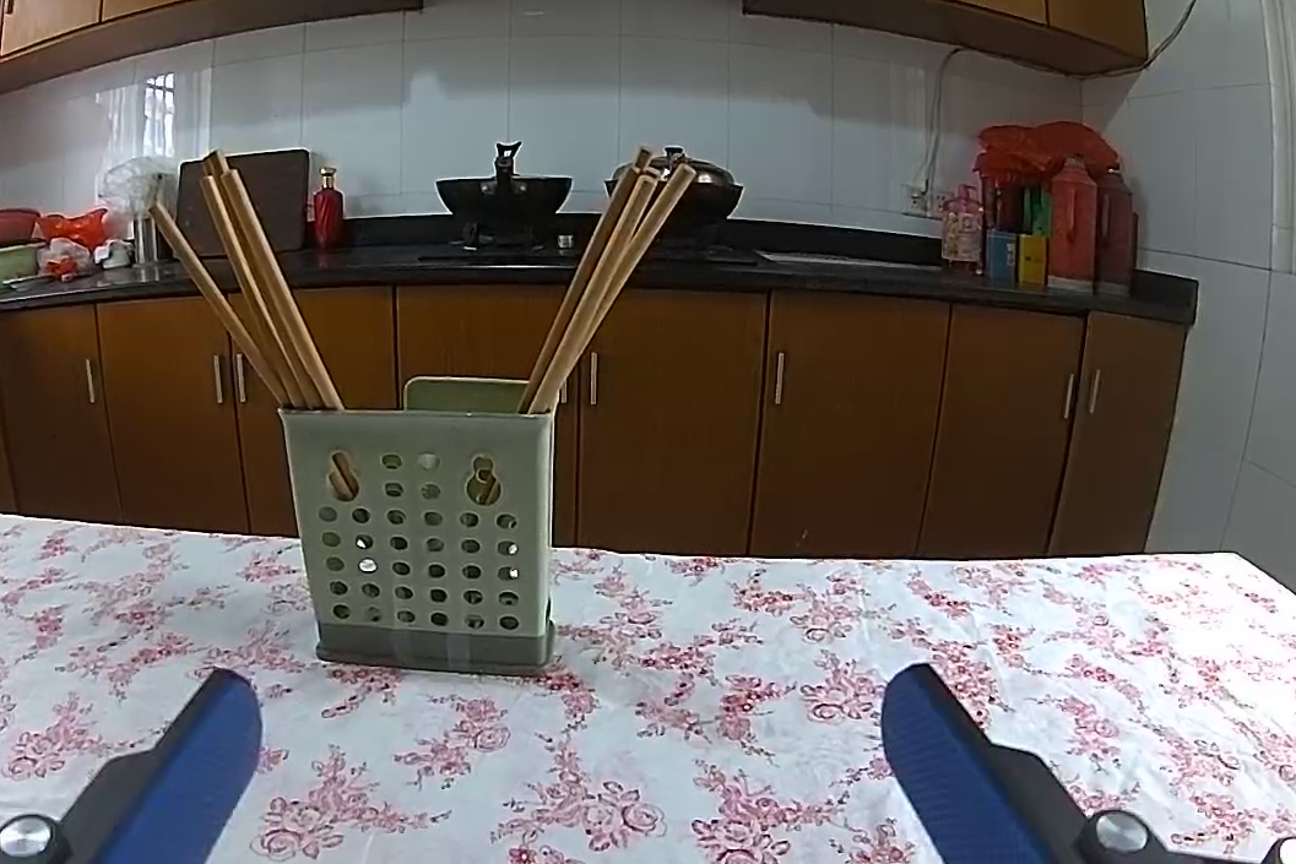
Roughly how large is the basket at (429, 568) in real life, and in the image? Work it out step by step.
True size ≈ 15.2 cm
Edges: (416, 378), (416, 667)
Size in pixels = 667 - 378 = 289 px
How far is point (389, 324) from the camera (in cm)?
146.1
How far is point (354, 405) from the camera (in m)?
1.519
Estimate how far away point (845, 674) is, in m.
0.379
